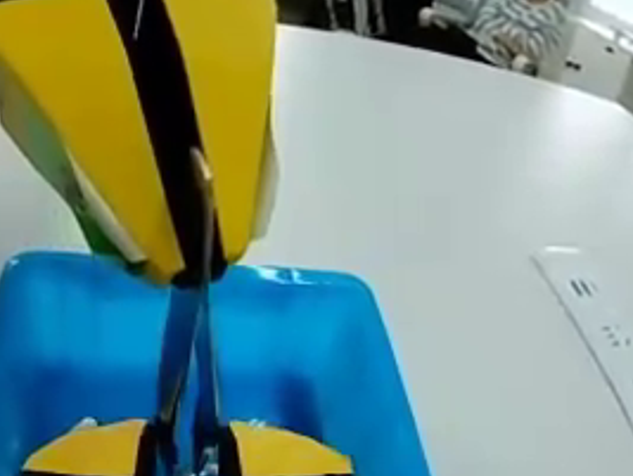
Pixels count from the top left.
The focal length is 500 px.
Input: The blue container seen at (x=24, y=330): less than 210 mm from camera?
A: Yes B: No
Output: A
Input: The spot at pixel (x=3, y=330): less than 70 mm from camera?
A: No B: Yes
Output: A
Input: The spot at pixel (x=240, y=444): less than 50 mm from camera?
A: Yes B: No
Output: B
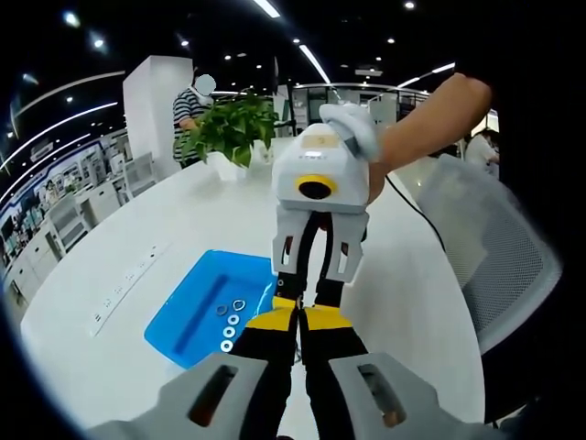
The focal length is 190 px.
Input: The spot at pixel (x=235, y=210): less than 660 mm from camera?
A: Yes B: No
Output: A
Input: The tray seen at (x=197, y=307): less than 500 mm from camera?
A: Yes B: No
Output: A
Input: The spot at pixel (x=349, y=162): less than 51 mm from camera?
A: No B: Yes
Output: A
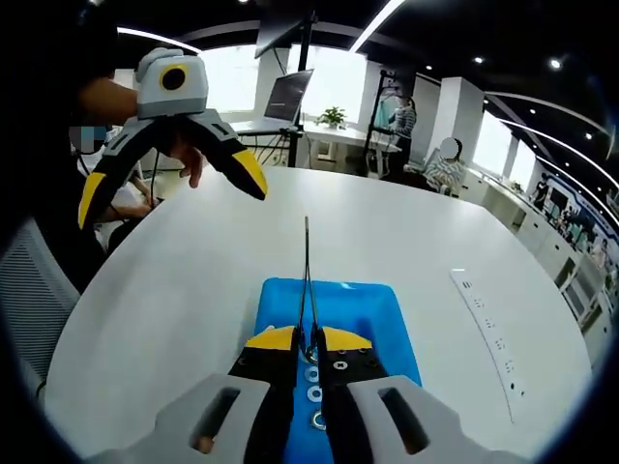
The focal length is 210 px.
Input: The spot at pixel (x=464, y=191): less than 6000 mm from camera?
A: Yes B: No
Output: A
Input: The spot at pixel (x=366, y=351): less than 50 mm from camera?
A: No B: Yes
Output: A
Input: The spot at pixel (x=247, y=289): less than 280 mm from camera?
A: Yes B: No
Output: A
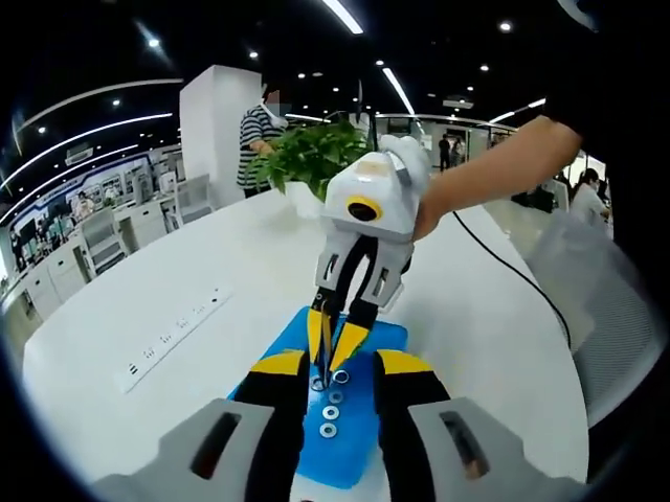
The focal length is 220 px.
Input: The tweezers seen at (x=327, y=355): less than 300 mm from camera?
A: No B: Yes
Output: B
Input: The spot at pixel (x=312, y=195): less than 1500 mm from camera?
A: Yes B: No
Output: A
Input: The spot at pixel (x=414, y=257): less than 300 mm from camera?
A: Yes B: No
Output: B
